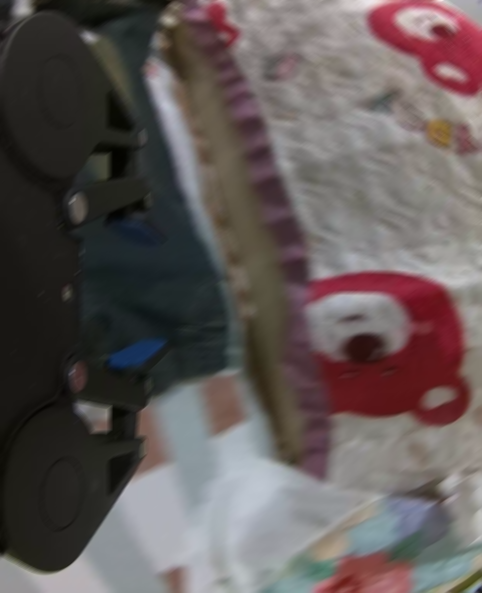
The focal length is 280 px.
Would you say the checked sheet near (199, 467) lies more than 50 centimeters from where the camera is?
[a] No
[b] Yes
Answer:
a
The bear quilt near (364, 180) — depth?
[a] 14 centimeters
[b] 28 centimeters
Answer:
b
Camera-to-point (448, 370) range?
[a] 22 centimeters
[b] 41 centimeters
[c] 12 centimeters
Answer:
a
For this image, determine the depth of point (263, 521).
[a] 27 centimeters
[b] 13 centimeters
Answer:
a
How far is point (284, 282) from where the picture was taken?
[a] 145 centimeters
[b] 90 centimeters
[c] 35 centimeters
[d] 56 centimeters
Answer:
c
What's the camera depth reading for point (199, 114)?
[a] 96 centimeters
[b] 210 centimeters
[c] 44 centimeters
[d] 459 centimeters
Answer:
c
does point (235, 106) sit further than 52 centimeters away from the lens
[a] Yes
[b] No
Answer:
b
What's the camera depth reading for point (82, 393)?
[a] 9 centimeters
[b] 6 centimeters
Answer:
b
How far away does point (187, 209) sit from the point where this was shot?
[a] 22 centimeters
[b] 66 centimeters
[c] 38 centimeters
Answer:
c
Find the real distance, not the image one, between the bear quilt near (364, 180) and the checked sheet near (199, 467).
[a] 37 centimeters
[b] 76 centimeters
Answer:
a
